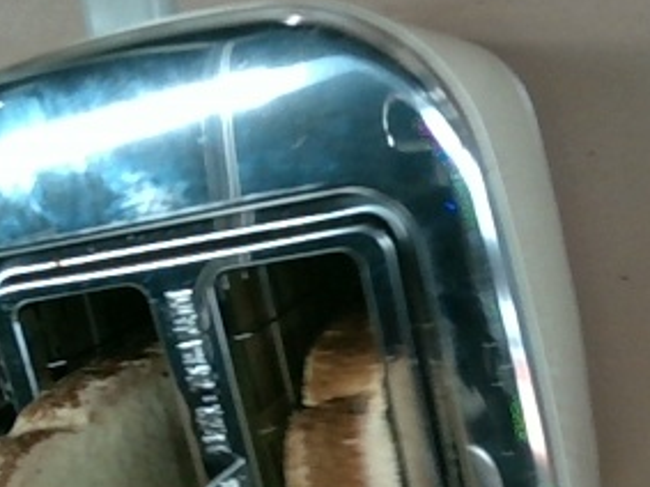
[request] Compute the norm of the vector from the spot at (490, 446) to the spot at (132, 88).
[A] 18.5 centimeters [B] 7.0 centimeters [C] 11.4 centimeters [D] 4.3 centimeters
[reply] [C] 11.4 centimeters
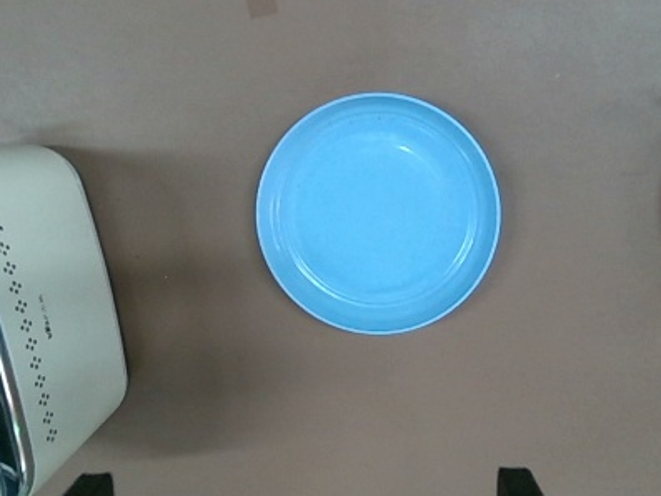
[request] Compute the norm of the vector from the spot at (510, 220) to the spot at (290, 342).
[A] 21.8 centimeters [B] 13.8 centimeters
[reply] [A] 21.8 centimeters
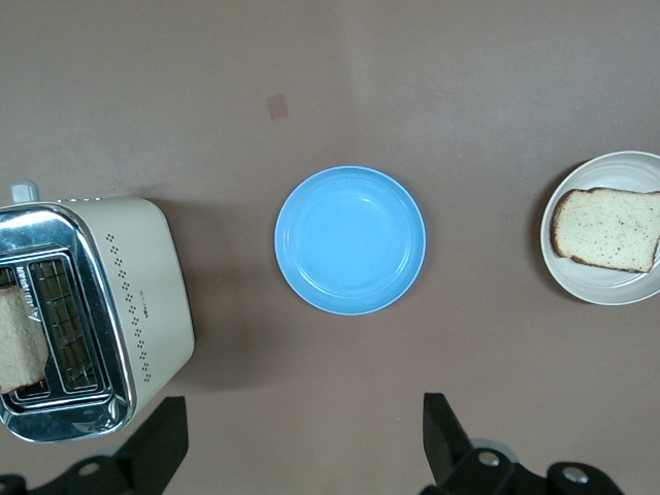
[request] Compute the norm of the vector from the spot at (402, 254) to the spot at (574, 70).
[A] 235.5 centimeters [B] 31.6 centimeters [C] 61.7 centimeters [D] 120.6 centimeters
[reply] [B] 31.6 centimeters
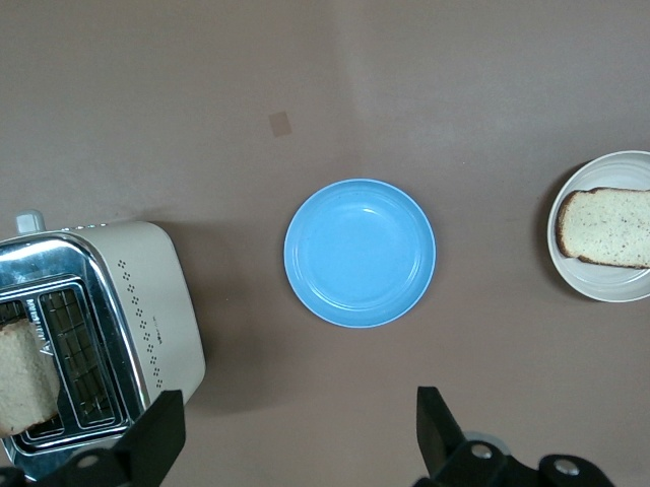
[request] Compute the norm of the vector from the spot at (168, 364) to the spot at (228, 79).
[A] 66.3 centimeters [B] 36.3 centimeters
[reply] [B] 36.3 centimeters
